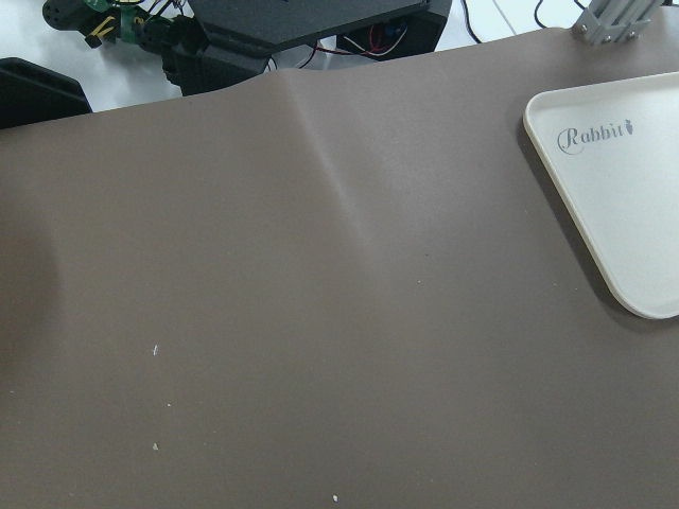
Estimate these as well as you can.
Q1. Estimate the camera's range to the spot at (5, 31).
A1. 21.3 inches

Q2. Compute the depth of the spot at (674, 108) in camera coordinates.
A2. 18.9 inches

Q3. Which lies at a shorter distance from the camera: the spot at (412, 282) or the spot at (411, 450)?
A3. The spot at (411, 450)

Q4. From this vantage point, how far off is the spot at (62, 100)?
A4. 15.1 inches

